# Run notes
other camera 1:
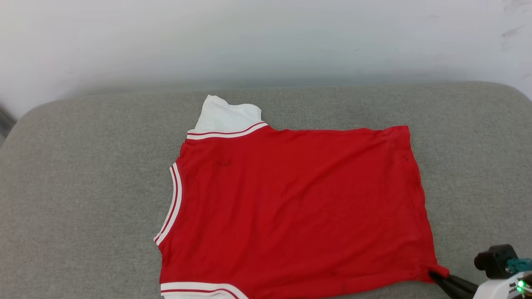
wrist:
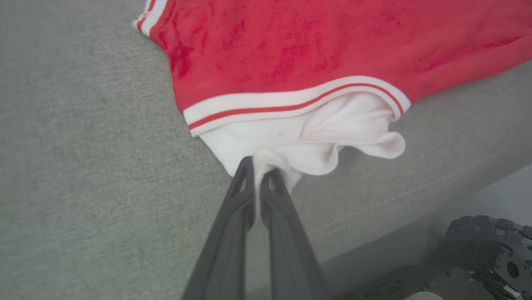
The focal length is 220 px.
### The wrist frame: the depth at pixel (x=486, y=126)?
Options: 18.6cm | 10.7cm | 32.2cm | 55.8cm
18.6cm

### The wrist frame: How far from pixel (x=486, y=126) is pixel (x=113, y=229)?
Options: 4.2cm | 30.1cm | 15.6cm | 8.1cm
30.1cm

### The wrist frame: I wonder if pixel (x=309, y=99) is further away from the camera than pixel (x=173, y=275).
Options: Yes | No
Yes

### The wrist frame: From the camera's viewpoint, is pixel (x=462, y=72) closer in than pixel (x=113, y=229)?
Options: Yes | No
No

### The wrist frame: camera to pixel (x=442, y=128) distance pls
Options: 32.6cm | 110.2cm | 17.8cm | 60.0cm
17.8cm

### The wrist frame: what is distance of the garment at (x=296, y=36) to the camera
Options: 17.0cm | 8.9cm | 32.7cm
17.0cm

